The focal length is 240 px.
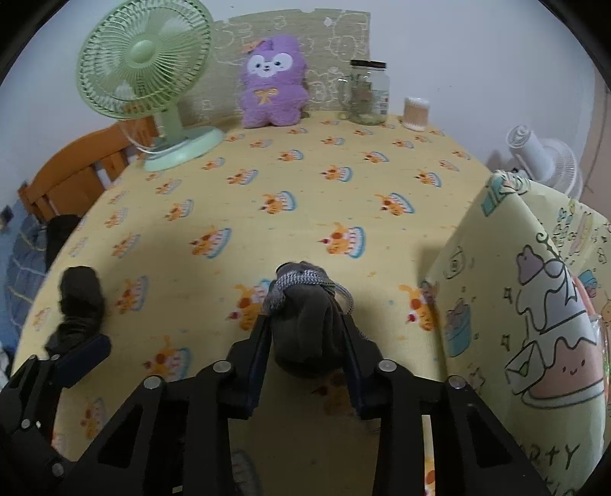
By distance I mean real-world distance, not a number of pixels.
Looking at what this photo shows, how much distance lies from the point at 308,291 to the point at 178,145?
39.7 centimetres

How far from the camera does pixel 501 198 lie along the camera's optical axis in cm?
6.9

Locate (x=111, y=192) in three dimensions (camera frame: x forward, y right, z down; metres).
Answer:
(0.315, -0.357, -0.132)

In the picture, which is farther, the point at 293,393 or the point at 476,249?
the point at 293,393

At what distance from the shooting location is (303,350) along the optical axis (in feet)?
0.30

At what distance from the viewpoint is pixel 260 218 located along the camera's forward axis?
21.8cm

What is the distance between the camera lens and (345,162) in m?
0.29

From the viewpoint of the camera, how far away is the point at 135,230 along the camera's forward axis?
0.745ft

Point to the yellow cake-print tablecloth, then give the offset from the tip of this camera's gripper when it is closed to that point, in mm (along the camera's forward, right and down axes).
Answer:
(306, 191), offset (115, 1, -113)

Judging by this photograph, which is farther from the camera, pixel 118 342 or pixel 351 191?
pixel 351 191

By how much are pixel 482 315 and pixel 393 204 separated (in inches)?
6.46

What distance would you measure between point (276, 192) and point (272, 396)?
0.659 ft

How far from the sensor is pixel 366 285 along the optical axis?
16.2 centimetres

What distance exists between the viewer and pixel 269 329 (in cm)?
10.6

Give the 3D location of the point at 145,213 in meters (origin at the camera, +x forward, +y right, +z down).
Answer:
(0.248, -0.204, -0.064)

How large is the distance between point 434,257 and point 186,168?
14.24 inches

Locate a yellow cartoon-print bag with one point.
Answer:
(535, 305)

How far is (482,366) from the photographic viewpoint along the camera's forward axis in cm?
7.5
